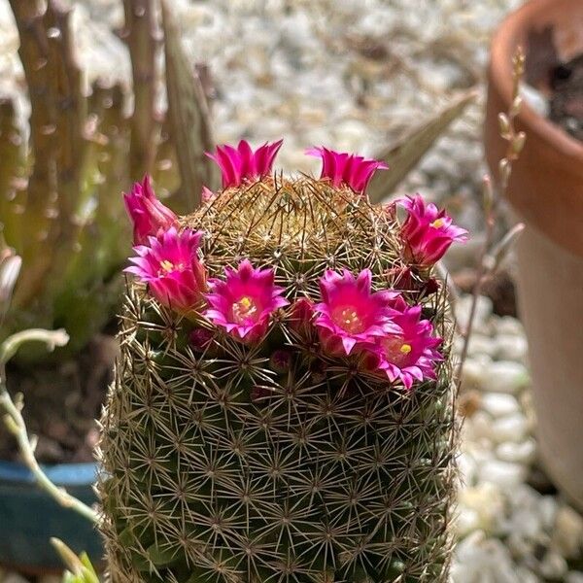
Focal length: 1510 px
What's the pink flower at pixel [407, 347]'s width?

~0.016 meters.

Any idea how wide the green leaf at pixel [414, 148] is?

~0.009 meters.

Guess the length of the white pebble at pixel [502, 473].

~0.017 meters.

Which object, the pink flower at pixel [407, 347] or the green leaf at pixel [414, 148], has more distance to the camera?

The green leaf.

